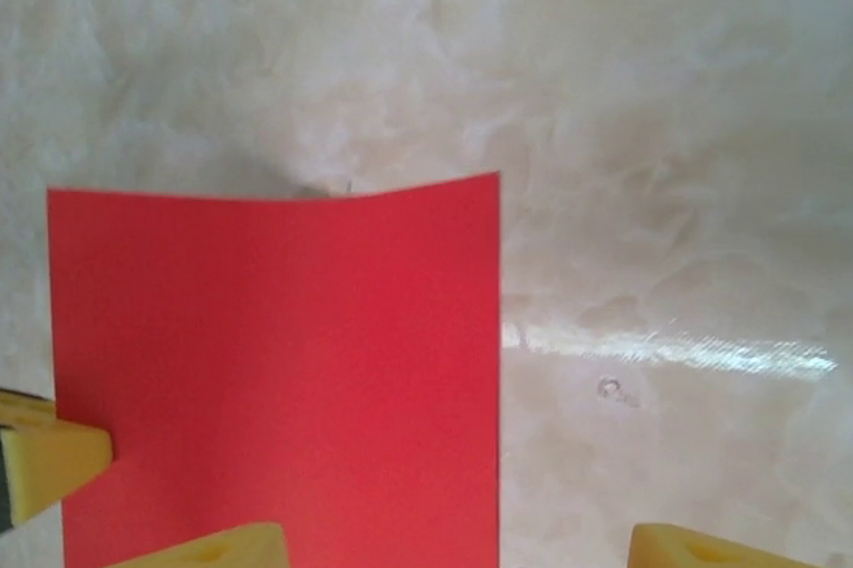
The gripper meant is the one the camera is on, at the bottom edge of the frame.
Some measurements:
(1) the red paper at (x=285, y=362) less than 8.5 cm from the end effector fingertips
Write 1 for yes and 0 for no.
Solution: 0
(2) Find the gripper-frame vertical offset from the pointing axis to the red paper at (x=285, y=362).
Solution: down by 5.5 cm
